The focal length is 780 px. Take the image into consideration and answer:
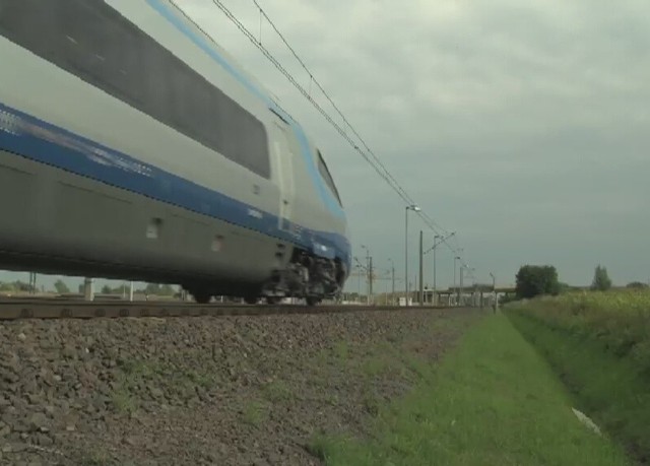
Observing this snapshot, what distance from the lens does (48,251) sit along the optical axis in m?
8.55

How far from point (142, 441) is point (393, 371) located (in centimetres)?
790

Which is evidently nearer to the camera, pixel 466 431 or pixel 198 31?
pixel 466 431

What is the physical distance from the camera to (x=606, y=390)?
20.9 m

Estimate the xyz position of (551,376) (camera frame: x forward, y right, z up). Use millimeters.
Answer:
(25578, 7414, -4677)

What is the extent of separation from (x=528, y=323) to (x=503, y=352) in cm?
4060

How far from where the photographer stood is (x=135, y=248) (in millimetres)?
10094

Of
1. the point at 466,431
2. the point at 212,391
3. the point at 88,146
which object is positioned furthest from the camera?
the point at 466,431

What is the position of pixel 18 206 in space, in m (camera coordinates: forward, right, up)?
(7.69, -3.01, 0.26)

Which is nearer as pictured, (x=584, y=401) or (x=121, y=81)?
(x=121, y=81)

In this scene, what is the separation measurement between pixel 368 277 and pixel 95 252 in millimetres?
70795

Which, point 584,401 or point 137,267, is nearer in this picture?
point 137,267

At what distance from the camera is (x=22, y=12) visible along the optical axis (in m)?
7.91

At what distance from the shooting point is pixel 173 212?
1083 centimetres

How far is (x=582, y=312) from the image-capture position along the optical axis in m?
41.9

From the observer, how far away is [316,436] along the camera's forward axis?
7305 mm

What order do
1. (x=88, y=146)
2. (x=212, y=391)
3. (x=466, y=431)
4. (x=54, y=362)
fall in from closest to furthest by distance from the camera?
(x=54, y=362) < (x=212, y=391) < (x=88, y=146) < (x=466, y=431)

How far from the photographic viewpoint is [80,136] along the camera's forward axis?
8.62 meters

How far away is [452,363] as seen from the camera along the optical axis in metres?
18.3

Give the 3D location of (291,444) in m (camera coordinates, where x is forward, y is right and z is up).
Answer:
(6.93, -0.29, -1.87)

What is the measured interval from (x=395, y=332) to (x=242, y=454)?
44.6 feet

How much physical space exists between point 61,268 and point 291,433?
404 cm

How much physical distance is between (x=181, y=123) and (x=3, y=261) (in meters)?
3.60
